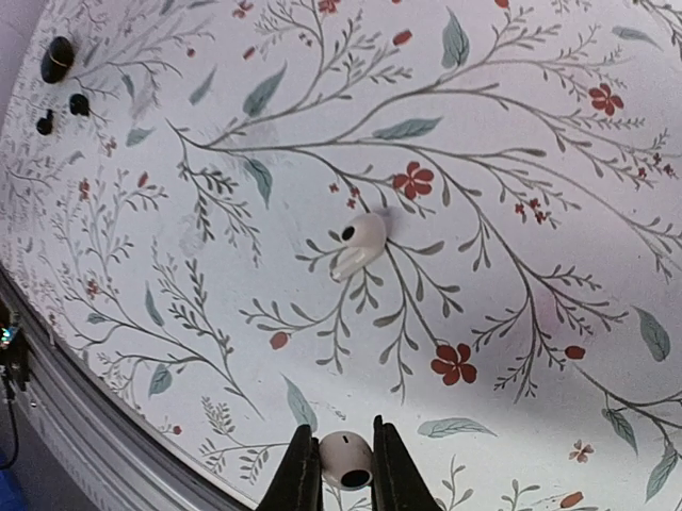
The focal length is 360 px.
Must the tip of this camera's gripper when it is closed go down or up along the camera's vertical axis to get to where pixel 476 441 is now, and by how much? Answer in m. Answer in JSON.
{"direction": "down", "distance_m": 0.024}

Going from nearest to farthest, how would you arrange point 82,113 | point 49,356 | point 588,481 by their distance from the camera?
point 588,481
point 82,113
point 49,356

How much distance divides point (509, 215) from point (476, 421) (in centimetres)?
8.2

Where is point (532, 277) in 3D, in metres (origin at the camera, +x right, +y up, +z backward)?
(0.070, -0.009, -0.122)

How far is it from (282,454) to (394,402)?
0.221 feet

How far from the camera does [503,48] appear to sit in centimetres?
12.4

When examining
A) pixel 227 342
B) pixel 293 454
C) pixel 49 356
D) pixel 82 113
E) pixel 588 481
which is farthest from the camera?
pixel 49 356

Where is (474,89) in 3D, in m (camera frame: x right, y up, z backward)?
(0.053, 0.065, -0.129)

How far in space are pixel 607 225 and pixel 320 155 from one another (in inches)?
4.77

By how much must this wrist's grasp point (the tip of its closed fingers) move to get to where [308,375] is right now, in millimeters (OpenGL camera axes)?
(-16, -2, -62)

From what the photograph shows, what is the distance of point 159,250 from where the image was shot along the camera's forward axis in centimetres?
19.2

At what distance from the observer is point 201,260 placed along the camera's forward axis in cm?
17.9

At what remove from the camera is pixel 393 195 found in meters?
0.14

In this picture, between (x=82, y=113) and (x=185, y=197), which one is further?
(x=82, y=113)

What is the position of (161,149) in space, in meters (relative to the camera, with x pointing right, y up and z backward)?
(-0.108, 0.062, -0.193)

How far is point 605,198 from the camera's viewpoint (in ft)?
0.36

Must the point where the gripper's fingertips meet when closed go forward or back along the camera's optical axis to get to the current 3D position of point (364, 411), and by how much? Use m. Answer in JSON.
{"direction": "forward", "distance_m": 0.052}

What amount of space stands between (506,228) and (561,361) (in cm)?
5.6

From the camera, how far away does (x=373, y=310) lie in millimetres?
145

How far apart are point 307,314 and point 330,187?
0.06m

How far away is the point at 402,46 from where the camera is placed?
0.459 feet

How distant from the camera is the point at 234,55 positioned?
17.4 centimetres

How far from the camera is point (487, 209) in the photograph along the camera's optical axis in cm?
12.8

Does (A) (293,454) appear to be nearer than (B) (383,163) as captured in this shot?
Yes

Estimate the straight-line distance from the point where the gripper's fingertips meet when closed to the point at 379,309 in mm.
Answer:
60

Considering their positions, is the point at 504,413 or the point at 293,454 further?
the point at 504,413

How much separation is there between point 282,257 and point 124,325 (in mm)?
134
